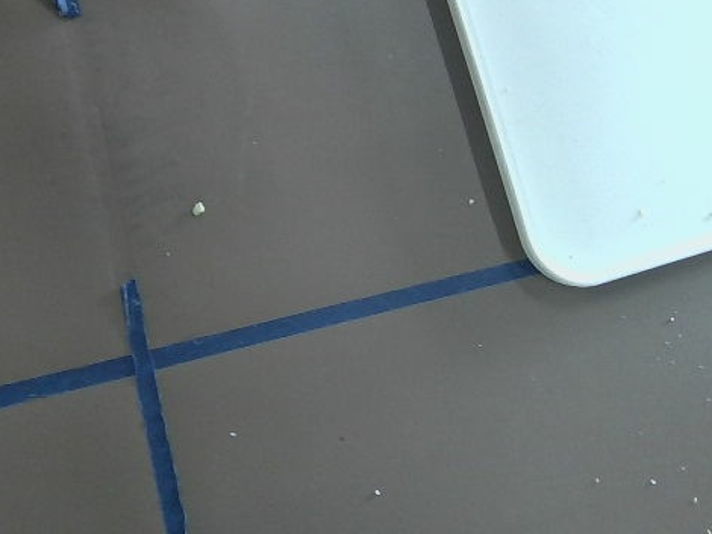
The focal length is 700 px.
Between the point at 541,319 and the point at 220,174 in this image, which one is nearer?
the point at 220,174

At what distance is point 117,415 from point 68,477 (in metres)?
0.033

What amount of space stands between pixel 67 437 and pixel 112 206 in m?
0.108

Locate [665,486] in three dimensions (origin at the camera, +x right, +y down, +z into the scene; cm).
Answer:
(16.9, 12.0, 39.5)

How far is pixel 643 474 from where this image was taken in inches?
15.43

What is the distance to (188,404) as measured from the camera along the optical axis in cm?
32.9

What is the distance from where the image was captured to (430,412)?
1.190 feet

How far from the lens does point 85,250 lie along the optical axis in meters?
0.326

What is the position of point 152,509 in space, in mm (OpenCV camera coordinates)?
(-92, 110, 318)

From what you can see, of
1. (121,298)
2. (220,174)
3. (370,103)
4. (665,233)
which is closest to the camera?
(121,298)

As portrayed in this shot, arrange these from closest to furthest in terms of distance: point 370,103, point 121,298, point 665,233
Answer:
point 121,298, point 370,103, point 665,233

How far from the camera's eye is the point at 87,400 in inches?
12.49

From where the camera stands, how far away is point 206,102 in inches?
13.86

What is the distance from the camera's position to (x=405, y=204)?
1.229 ft

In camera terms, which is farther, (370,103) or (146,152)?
(370,103)

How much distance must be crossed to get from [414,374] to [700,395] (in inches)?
6.81

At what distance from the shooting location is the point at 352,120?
373 millimetres

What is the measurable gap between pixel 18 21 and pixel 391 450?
0.278 meters

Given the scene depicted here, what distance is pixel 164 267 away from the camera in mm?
335

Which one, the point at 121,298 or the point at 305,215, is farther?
the point at 305,215

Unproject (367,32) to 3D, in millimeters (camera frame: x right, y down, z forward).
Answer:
(6, -129, 383)

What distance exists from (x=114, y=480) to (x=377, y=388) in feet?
0.431

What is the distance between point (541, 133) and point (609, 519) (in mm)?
213
